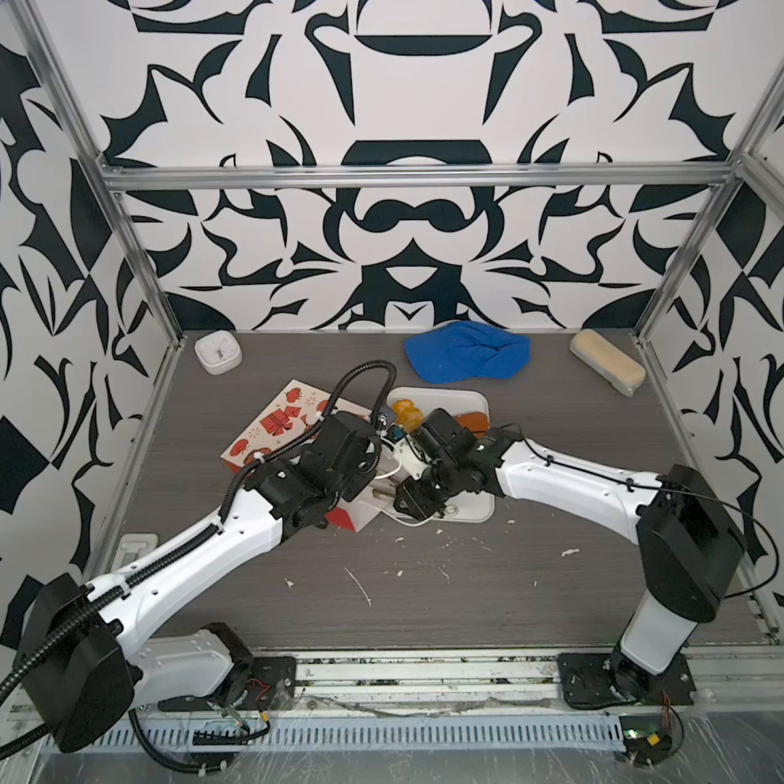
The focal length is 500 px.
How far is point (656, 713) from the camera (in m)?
0.730
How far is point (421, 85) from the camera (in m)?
0.845
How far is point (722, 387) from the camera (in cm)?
99.4
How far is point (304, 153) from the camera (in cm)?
93.7
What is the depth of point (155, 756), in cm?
69.1
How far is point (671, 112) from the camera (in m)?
0.879
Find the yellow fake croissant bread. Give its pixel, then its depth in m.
(406, 410), 1.027 m
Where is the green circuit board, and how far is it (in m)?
(647, 738), 0.710 m
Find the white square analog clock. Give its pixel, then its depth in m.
(219, 353), 1.143 m
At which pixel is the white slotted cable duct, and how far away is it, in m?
(482, 732), 0.715 m
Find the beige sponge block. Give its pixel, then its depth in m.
(626, 375), 1.114 m
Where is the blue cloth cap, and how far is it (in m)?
(462, 349), 1.150 m
